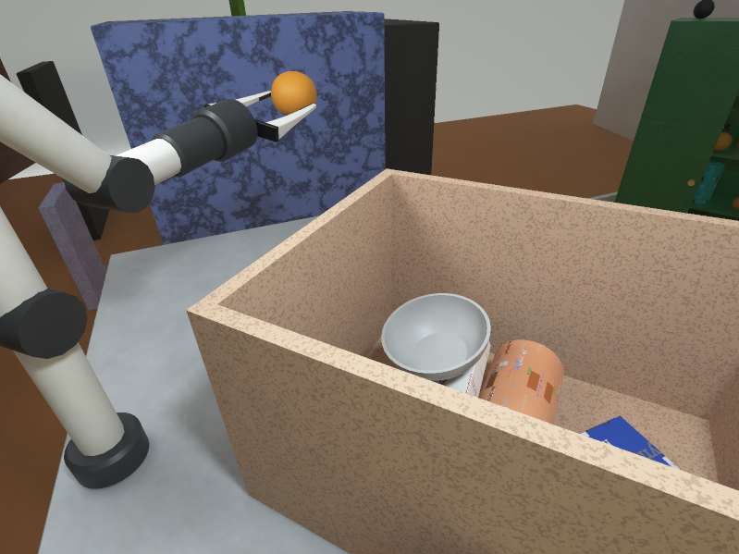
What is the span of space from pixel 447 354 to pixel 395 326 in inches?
2.29

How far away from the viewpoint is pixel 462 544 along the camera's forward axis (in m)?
0.26

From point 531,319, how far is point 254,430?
330mm

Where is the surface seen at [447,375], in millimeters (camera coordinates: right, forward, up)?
(67, 362, -84)

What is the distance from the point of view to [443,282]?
0.52 m

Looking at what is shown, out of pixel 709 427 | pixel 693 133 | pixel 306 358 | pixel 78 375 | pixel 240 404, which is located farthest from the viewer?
pixel 693 133

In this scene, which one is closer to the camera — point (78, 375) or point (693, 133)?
point (78, 375)

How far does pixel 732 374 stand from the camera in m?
0.41

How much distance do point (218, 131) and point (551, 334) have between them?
45.0cm

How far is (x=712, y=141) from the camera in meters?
1.72

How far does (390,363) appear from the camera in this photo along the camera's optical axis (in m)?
0.53

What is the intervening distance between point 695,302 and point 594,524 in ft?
0.98

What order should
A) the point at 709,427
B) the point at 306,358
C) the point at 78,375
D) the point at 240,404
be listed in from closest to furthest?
the point at 306,358 → the point at 240,404 → the point at 78,375 → the point at 709,427

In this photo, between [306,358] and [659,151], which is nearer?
[306,358]

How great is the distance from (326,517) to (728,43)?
2.11 meters

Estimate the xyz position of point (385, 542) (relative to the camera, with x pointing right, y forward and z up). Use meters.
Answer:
(0.012, 0.311, -0.195)

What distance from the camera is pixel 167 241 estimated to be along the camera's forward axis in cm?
137.9

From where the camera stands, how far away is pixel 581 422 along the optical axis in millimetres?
453

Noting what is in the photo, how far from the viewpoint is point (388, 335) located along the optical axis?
0.42 m

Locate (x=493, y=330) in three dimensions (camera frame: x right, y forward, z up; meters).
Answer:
(0.154, 0.524, -0.067)

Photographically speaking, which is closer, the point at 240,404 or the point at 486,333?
the point at 240,404

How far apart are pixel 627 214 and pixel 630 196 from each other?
6.269 feet

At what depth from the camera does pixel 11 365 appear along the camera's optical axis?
1828 millimetres
